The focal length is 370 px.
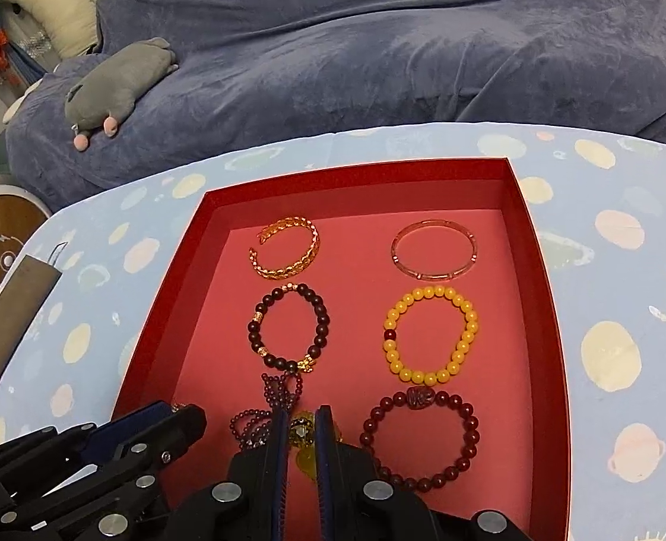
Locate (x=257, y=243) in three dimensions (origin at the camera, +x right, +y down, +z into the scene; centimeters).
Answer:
(-6.4, -2.4, 30.8)

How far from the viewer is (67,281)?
378 mm

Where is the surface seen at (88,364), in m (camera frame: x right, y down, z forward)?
(-0.228, 0.080, 0.279)

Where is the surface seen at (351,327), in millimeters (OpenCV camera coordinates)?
(12, 36, 235)

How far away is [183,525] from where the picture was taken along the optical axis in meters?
0.055

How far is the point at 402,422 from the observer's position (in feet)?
0.617

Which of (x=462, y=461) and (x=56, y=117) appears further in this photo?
(x=56, y=117)

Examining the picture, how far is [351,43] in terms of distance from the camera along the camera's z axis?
2.376 feet

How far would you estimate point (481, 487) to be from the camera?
154 millimetres

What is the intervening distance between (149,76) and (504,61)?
0.982m

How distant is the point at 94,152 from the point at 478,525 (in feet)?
3.866

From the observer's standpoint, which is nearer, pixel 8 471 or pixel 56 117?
pixel 8 471

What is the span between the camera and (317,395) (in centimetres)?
21.1

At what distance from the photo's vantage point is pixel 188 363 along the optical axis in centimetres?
24.7

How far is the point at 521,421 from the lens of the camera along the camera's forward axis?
17.0 centimetres

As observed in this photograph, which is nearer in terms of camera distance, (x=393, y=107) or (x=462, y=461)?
(x=462, y=461)

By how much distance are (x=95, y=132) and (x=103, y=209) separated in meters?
0.666

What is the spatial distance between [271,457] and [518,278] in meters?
0.199

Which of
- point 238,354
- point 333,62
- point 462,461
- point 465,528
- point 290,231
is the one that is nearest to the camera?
point 465,528

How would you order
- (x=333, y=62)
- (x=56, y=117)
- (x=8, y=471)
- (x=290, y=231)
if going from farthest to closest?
1. (x=56, y=117)
2. (x=333, y=62)
3. (x=290, y=231)
4. (x=8, y=471)

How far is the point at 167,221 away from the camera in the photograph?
0.377 meters

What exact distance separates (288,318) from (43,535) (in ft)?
0.676

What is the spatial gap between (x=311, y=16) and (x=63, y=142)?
854mm
